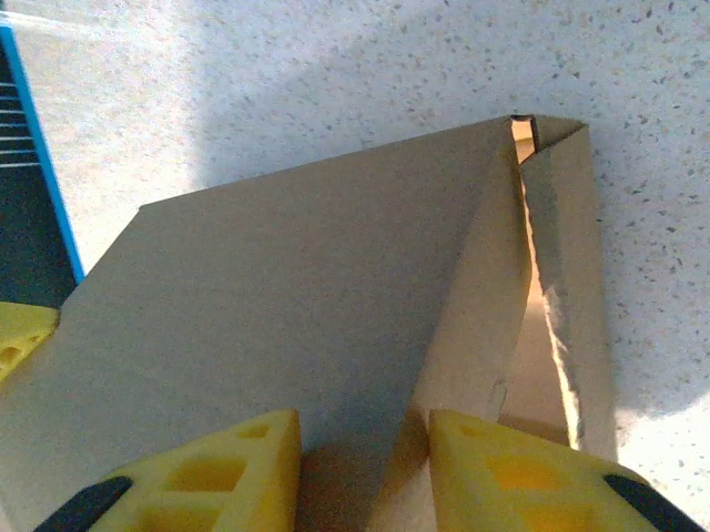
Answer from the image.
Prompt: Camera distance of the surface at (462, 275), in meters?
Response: The depth is 0.108 m.

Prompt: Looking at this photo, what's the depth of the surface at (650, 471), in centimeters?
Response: It's about 20.0 cm away.

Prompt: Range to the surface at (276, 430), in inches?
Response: About 3.1 in from the camera.

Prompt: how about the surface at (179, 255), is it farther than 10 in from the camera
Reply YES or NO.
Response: NO

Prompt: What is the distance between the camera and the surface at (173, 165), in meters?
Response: It's 0.391 m away.

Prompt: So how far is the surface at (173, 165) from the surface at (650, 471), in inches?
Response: It's about 15.9 in.

